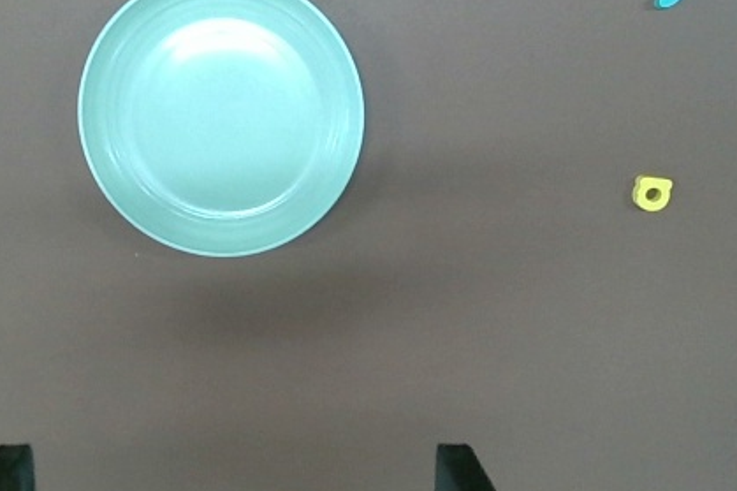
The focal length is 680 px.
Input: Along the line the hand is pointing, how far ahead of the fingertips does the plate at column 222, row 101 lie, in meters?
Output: 0.334 m
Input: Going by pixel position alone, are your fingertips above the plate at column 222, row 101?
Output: no
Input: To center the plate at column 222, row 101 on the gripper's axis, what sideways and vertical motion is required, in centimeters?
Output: 3.1 cm left, 10.5 cm up
